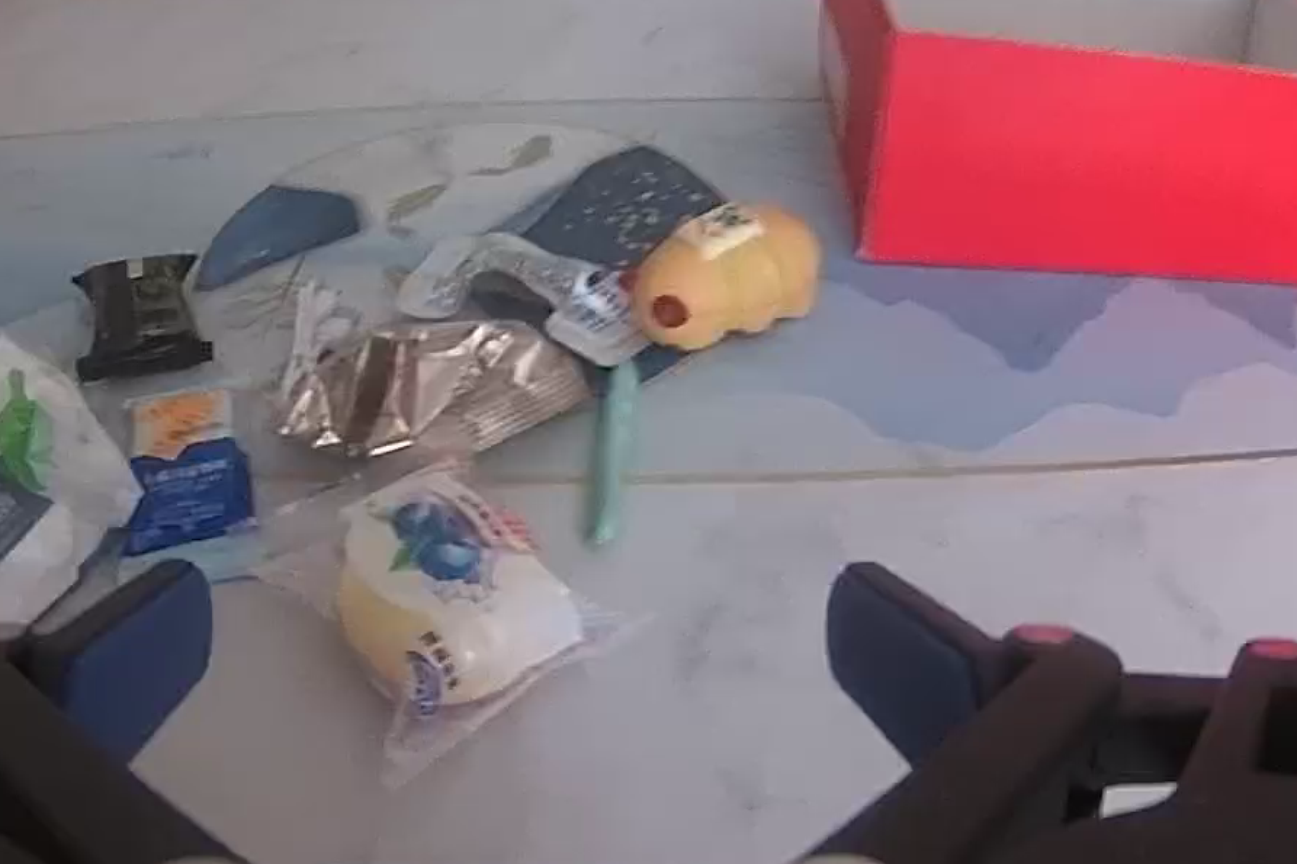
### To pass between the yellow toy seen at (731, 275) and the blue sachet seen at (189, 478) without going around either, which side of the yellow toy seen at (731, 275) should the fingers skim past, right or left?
left

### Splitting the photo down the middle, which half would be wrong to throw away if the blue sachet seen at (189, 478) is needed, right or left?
left

